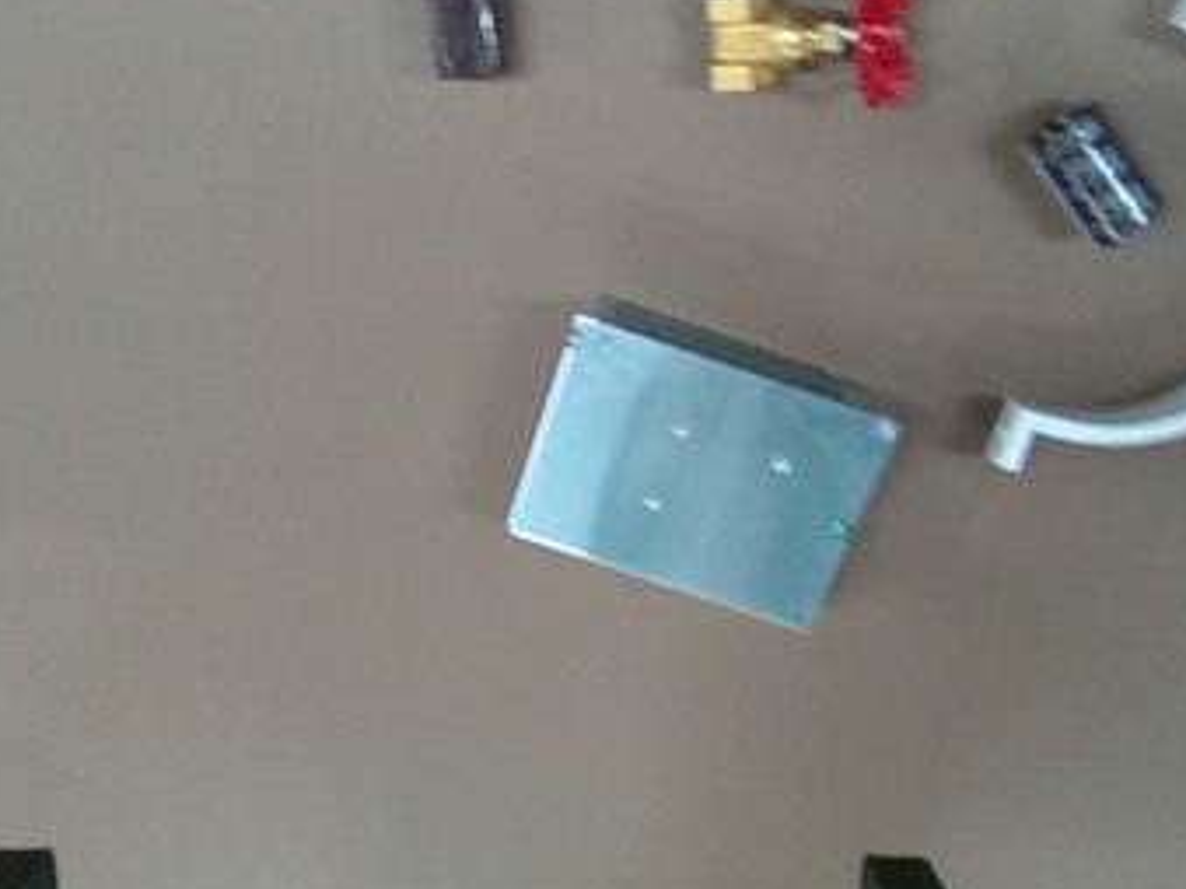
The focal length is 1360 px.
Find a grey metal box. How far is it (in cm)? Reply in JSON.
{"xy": [697, 463], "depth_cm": 53.4}
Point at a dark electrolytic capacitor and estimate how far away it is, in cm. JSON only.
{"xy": [1079, 159], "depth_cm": 48.5}
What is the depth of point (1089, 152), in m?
0.483
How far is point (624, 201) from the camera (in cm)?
53.8
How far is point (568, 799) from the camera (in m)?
0.640
